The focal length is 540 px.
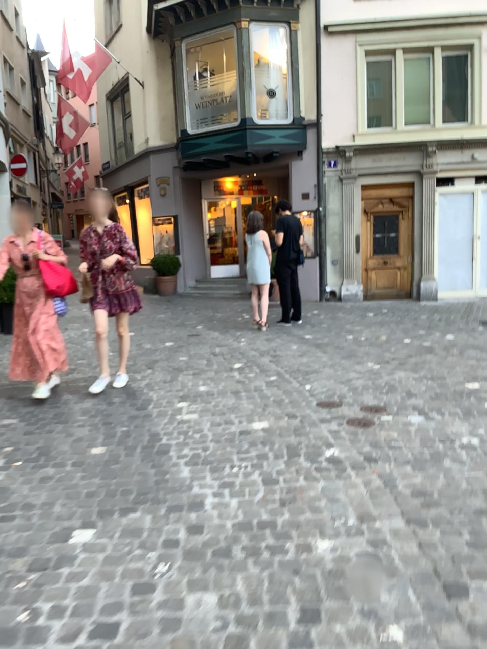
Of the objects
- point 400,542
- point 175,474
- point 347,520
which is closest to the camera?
point 400,542

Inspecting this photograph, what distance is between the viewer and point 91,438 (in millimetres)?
3574

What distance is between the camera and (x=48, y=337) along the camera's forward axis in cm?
453

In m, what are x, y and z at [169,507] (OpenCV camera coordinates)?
(-0.35, 0.92, 2.64)

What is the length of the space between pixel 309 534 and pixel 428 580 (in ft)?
1.73

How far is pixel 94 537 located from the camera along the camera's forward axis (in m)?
2.37

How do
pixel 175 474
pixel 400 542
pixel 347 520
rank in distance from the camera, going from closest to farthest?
1. pixel 400 542
2. pixel 347 520
3. pixel 175 474

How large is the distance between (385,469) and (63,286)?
3059 millimetres

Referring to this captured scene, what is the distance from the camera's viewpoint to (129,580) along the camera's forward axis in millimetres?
2047

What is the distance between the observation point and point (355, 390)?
4.44 metres

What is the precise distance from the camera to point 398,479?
2855 millimetres

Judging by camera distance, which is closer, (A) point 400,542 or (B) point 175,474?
(A) point 400,542

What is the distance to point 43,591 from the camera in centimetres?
201

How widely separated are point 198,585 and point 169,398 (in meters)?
2.52

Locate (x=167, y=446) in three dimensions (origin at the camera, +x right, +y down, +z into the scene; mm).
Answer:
(-473, 813, 3432)

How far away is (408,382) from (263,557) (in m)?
2.72

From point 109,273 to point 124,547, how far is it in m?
2.91

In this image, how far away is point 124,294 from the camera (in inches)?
188

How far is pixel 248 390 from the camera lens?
15.1ft

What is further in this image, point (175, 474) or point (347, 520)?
point (175, 474)

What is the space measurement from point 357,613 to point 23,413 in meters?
3.05

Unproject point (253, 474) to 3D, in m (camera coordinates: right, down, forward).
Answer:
(0.06, 0.86, 3.00)
